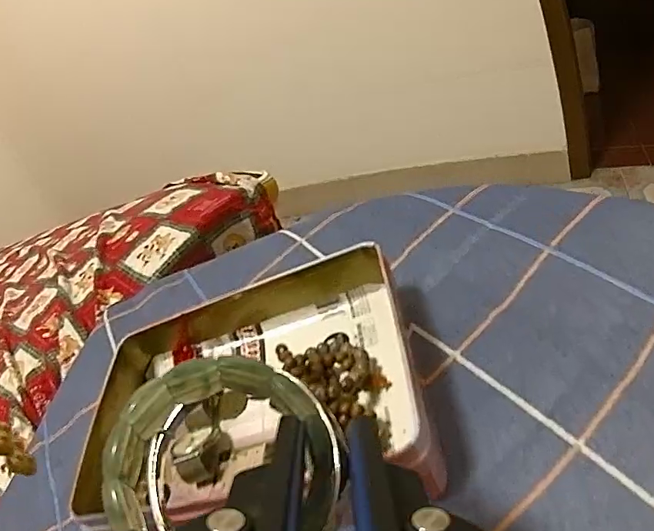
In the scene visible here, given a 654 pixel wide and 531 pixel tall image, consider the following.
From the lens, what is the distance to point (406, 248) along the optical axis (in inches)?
13.28

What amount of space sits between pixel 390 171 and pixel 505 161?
379mm

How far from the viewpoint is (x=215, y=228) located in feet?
1.888

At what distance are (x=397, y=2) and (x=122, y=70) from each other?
3.300 feet

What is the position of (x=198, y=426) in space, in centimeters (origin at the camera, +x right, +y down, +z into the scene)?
(-8.0, 10.0, 27.4)

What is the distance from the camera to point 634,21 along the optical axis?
203.3cm

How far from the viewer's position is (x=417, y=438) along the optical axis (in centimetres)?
17.1

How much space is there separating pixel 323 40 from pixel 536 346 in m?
1.272

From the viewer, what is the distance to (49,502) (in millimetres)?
272

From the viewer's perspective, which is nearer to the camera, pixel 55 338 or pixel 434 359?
pixel 434 359

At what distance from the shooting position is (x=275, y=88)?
56.41 inches

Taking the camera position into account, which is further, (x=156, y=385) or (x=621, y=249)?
(x=621, y=249)

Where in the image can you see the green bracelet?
(211, 449)

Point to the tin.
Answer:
[395, 325]

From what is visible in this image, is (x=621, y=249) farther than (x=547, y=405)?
Yes

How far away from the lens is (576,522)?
154 millimetres

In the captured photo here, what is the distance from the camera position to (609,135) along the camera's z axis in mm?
1428

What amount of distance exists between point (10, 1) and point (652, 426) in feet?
7.268

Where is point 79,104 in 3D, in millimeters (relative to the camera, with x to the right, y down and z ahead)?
(-1002, -684, 1665)
